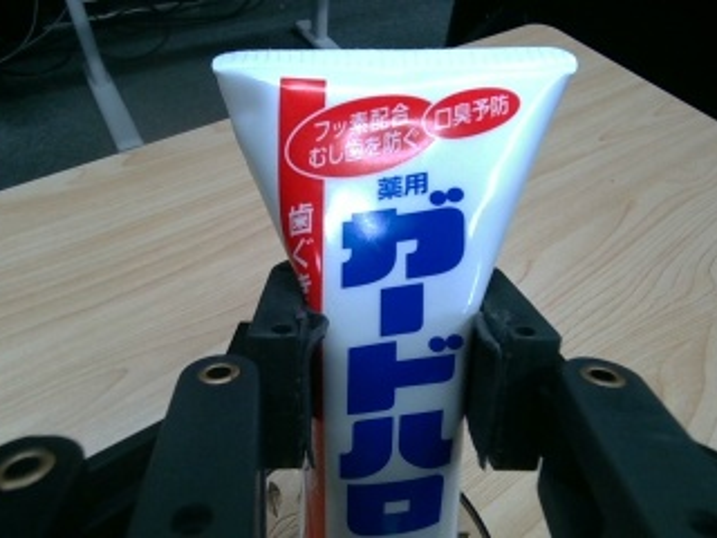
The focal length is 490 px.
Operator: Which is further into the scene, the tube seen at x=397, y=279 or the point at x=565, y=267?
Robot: the point at x=565, y=267
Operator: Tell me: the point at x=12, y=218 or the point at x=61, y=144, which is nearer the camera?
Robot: the point at x=12, y=218
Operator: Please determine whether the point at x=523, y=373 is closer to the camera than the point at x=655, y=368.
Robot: yes
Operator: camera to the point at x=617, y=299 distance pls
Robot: 31.4 cm
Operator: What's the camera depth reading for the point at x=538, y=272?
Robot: 32.1 cm
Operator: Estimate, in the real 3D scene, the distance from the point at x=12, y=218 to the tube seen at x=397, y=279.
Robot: 32.4 cm
